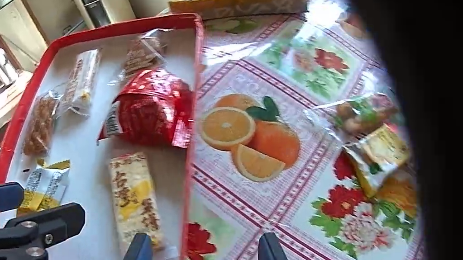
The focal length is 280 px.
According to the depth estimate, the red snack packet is 20.6 cm from the camera.
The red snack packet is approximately 6.5 cm in width.
